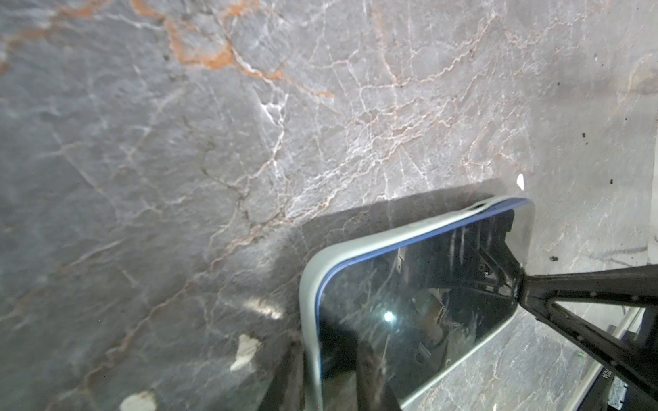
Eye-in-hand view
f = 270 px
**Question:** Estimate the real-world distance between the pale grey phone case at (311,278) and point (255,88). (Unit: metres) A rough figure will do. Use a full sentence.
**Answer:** The pale grey phone case at (311,278) and point (255,88) sit about 0.06 m from each other.

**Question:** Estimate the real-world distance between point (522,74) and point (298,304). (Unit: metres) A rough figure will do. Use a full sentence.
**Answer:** Point (522,74) and point (298,304) sit about 0.19 m from each other.

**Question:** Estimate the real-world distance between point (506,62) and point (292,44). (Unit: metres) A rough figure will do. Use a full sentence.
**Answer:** Point (506,62) and point (292,44) sit about 0.14 m from each other.

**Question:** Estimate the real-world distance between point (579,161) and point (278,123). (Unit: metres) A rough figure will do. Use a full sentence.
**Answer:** Point (579,161) and point (278,123) sit about 0.28 m from each other.

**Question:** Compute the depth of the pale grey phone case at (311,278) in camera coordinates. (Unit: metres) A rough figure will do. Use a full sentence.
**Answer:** As far as I can tell, the pale grey phone case at (311,278) is 0.09 m from the camera.

